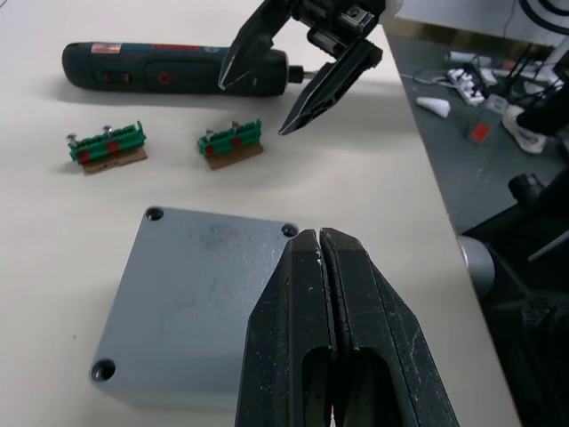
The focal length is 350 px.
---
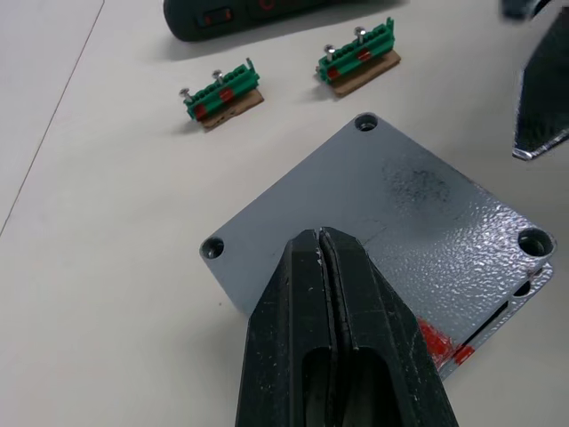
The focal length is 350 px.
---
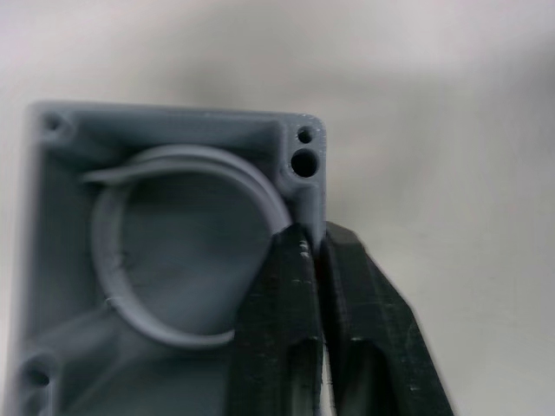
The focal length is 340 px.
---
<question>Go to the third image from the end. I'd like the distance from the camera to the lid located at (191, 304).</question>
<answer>roughly 133 millimeters</answer>
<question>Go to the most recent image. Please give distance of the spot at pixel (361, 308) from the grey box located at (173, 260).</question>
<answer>roughly 61 millimeters</answer>
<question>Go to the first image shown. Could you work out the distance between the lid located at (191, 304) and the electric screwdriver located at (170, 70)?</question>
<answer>roughly 199 millimeters</answer>
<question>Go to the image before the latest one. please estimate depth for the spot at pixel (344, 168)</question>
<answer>roughly 116 millimeters</answer>
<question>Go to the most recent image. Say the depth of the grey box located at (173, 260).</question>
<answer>roughly 102 millimeters</answer>
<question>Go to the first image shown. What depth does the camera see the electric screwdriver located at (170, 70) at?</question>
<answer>roughly 264 millimeters</answer>
